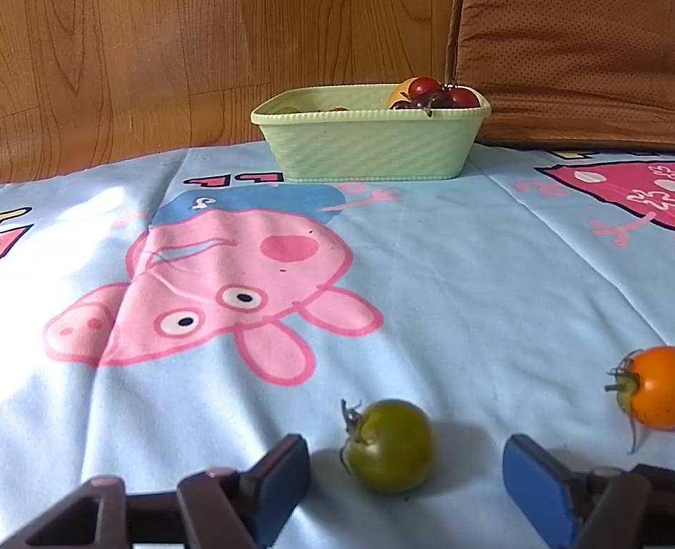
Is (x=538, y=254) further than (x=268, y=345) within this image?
Yes

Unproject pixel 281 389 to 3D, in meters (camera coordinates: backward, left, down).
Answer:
(-0.190, 0.021, 0.041)

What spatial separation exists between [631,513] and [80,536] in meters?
0.093

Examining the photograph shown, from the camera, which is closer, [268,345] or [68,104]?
[268,345]

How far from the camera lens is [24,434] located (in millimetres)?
172

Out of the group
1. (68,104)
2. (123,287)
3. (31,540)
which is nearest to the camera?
(31,540)

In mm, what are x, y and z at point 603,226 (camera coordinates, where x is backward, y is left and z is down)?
(-292, -160, -32)

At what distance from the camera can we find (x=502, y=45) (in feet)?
1.750

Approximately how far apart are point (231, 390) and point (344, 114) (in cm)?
21.6

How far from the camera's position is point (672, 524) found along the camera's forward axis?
7.4 cm

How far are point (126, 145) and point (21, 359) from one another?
37.4 centimetres

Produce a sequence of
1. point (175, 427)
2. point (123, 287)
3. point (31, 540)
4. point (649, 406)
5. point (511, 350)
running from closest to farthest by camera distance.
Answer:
point (31, 540) → point (649, 406) → point (175, 427) → point (511, 350) → point (123, 287)

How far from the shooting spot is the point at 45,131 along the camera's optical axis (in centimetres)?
52.1

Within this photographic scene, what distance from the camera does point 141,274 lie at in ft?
0.884

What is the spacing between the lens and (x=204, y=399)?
0.610 feet

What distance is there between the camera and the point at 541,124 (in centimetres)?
49.8

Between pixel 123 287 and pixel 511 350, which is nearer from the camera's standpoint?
pixel 511 350

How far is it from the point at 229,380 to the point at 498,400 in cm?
9.9

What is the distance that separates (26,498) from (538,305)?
22.0 cm

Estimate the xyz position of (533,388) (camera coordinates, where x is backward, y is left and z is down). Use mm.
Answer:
(-180, -71, 41)

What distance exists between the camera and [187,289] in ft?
0.841

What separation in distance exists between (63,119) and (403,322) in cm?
49.6

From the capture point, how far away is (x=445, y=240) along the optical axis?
28.3 cm
